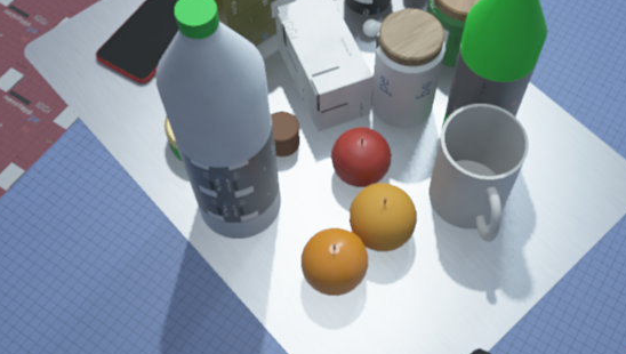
Query: Can you tell how far the point at 192,67 is from the camera? Tell me briefly.
Result: Approximately 581 mm.
Query: please estimate depth for the bottle at 221,120
Tell me briefly.
Result: Estimated at 608 mm.
Query: What is the depth value of the point at 466,227? Tell me briefly.
Result: 806 mm.
Query: Please tell me the depth of the jar at 407,67 as seen from the camera. Tell me briefly.
Result: 768 mm or so.
Query: From this vantage point, how far off is the point at 516,95? Tell me briefly.
Result: Roughly 744 mm.
